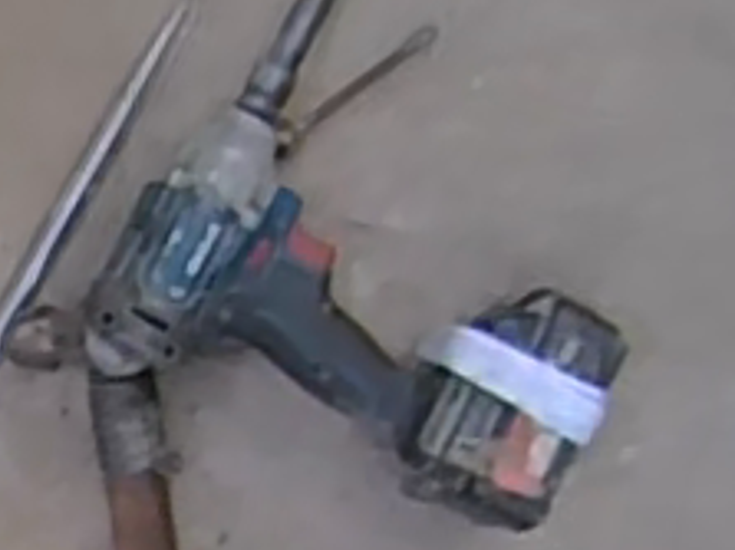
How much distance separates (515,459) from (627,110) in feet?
0.699

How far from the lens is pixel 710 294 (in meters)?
1.050

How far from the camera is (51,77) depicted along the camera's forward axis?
39.00 inches

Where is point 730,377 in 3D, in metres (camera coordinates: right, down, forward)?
(0.199, 0.057, 1.059)

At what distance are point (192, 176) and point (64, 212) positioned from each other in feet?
0.330

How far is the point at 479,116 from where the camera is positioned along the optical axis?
102.0 centimetres

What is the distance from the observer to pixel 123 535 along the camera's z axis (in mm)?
990

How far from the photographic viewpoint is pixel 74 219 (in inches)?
39.67

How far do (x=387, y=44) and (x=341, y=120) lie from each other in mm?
46

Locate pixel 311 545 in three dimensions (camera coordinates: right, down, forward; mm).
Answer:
(-31, 149, 1033)

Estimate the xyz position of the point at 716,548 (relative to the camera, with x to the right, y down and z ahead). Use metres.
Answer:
(0.196, 0.154, 1.071)

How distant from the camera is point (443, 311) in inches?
40.24

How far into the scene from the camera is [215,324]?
94.0cm

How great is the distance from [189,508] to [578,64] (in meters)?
0.318

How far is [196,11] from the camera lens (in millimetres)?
1002

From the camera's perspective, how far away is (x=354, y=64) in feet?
3.272
